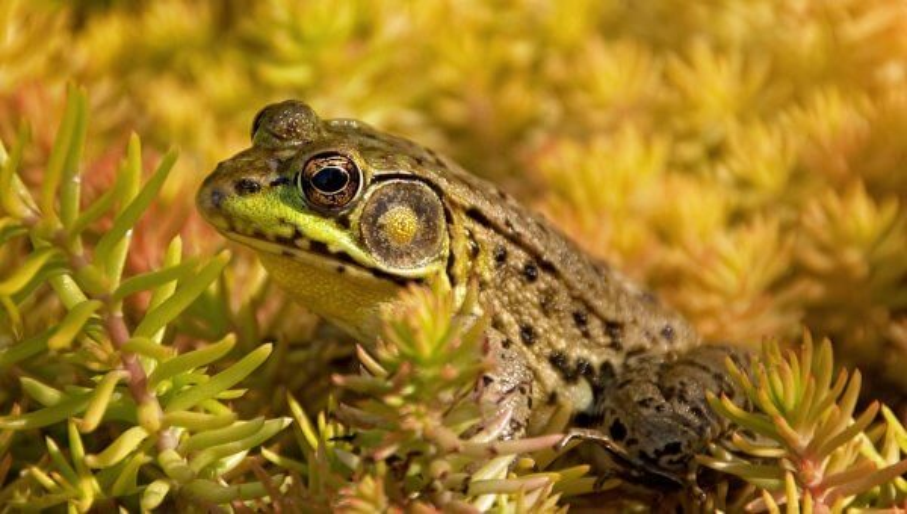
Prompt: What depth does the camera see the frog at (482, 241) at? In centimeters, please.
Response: 21.4 cm

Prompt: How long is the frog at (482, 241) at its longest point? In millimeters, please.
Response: 76 mm

